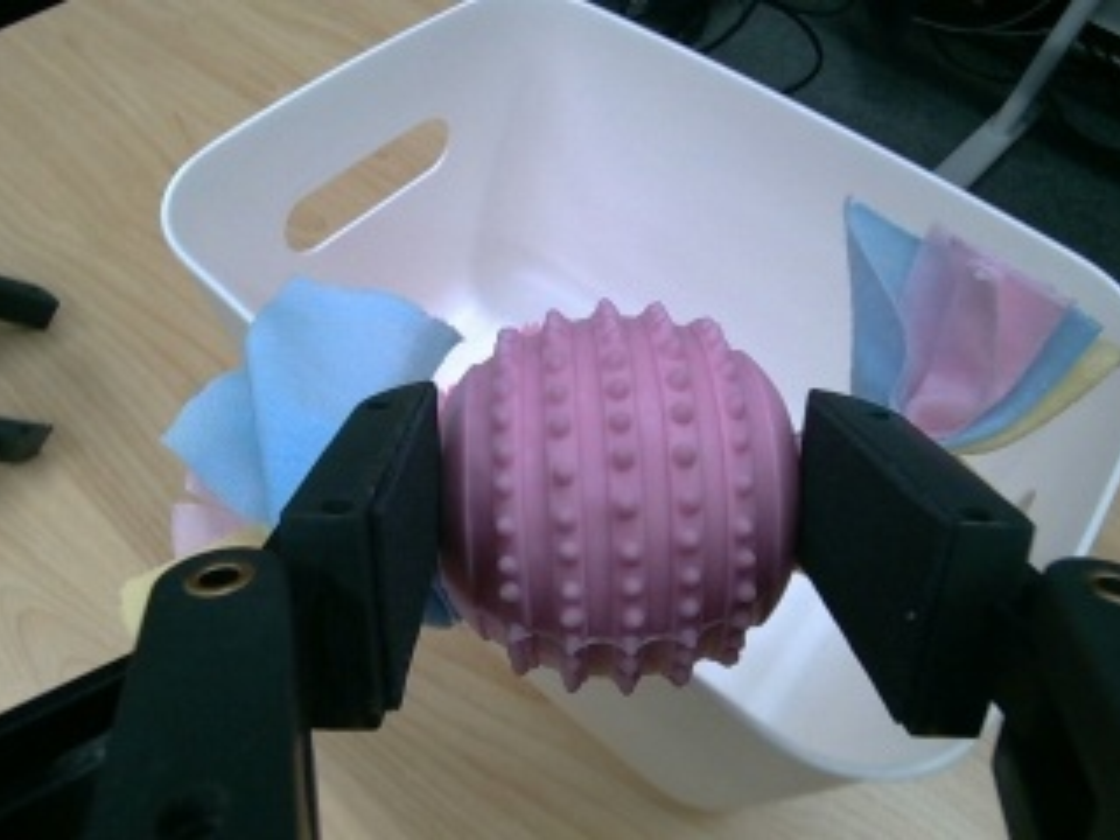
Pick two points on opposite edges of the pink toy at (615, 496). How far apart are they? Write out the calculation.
Real size ≈ 4.5 cm
Endpoints: (446, 496), (796, 496)
Size in the image = 796 − 446 = 350 px
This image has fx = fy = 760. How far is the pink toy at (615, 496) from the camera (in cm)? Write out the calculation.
Distance from the camera = focal length × real size / size in the image = 760 × 4.5 / 350 = 9.8 cm
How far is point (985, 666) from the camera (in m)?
0.074
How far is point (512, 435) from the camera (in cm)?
9.4
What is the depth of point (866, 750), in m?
0.200
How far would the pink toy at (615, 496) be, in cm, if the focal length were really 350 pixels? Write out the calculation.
Distance from the camera = focal length × real size / size in the image = 350 × 4.5 / 350 = 4.5 cm
